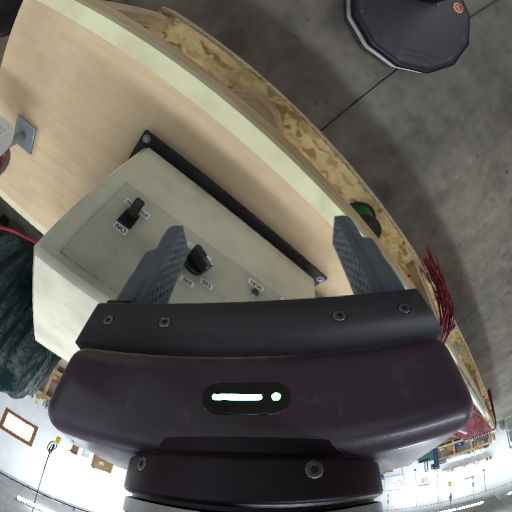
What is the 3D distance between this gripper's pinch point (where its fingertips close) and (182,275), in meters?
0.200

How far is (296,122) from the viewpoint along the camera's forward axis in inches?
38.38

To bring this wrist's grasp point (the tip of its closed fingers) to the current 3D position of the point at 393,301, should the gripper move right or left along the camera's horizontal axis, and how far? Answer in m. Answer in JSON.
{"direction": "right", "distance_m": 0.040}

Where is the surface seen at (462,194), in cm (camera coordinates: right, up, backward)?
(125.9, 37.5, -123.5)

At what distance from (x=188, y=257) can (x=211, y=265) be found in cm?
3.5

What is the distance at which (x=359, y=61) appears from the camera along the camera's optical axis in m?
0.911

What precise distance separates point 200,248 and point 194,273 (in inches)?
1.36

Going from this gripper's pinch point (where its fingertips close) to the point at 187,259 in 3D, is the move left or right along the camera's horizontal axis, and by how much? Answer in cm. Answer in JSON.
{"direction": "left", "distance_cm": 9.3}

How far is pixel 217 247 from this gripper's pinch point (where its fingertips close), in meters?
0.262

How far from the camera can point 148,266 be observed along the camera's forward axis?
0.400 ft

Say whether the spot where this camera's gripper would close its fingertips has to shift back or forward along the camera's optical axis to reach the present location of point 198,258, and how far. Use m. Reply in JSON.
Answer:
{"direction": "forward", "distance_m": 0.178}

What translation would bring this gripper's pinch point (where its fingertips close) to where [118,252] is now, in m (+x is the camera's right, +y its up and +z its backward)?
(-0.164, -0.010, -0.119)

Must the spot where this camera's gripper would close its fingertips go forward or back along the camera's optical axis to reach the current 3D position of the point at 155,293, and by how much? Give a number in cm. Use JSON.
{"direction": "back", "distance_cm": 5.0}

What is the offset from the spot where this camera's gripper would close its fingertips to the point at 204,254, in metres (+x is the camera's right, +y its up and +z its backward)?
(-0.069, -0.012, -0.177)

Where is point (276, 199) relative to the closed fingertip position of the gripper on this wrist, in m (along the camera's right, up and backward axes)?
(0.037, 0.092, -0.324)

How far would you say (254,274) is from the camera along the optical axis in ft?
1.470

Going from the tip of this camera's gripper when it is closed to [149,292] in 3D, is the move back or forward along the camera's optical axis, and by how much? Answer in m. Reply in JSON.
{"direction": "back", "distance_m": 0.055}

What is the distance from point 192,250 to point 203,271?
0.032 meters

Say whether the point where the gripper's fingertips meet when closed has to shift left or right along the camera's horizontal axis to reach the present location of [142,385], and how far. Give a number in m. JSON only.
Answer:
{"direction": "left", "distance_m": 0.029}

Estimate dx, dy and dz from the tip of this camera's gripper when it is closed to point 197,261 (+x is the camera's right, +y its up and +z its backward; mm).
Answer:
(-79, -21, -181)
